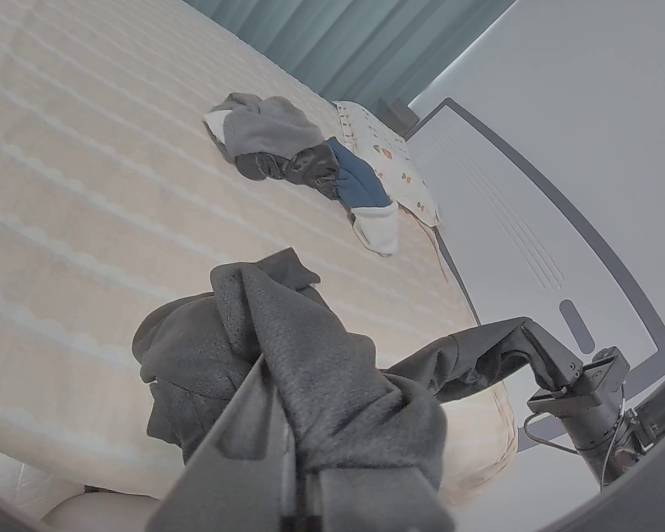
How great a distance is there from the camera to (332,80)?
1462 millimetres

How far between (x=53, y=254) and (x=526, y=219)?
3.579 feet

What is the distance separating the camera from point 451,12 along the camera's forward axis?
1164mm

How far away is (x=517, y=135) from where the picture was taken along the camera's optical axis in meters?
0.942

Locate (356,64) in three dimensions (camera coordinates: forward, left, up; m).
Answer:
(1.401, -0.170, 1.169)

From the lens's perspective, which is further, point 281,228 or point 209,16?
point 209,16

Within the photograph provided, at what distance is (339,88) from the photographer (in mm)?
1520

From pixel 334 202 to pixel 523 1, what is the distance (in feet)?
5.900

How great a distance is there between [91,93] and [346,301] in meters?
0.530

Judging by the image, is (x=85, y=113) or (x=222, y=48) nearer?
(x=85, y=113)

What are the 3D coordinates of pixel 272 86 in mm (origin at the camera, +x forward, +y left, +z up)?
(840, 201, 623)

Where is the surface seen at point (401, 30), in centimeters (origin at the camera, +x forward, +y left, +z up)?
(125.0, -44.2, 130.9)

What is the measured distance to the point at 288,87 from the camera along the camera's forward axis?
957 mm

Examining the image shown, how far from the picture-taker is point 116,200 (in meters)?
0.260

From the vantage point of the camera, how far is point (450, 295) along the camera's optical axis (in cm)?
85.6

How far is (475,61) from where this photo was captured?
1.242m

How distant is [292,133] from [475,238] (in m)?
0.759

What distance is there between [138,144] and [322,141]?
35.3cm

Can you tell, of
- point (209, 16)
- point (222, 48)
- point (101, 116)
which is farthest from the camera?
point (209, 16)

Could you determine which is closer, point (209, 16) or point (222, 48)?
point (222, 48)

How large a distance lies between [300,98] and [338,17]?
69.4cm

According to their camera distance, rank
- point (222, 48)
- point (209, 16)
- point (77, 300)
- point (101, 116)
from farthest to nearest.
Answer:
point (209, 16), point (222, 48), point (101, 116), point (77, 300)

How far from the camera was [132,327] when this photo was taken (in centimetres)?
22.4
